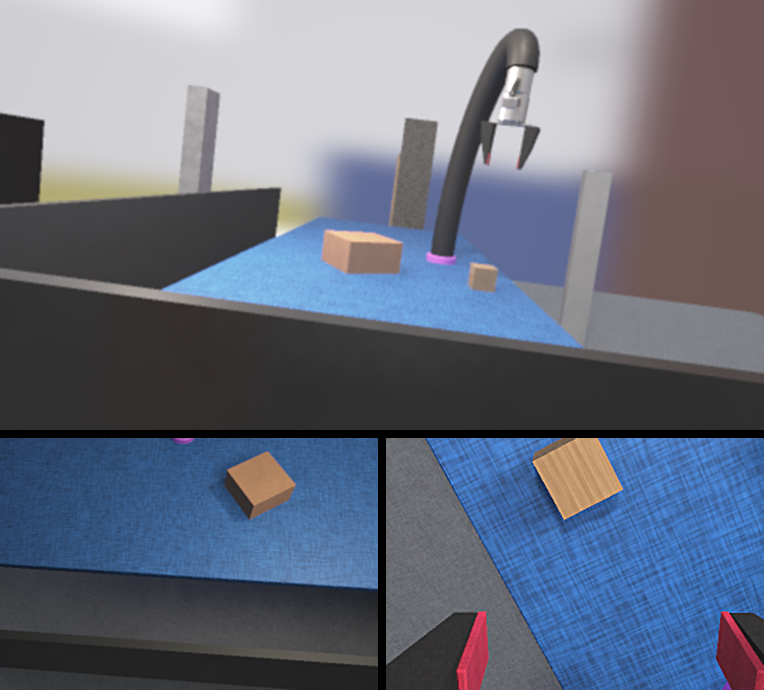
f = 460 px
Question: Distance of the cube @ (576, 472) from the gripper fingertips?
Answer: I estimate 9.4 in.

